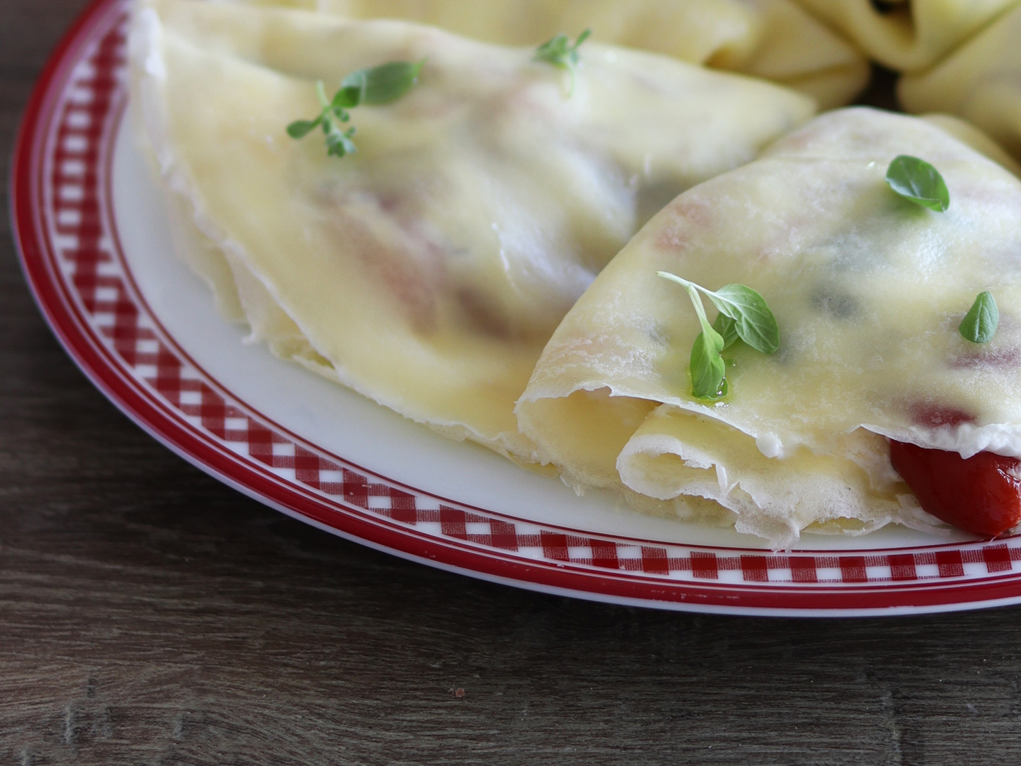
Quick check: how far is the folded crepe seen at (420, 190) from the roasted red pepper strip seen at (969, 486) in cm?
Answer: 10.2cm
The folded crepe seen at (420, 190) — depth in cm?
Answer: 43.4cm
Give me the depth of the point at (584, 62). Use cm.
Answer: 45.4cm
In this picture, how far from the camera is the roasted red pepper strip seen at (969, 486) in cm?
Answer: 39.1cm
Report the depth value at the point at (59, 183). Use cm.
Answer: 46.0cm
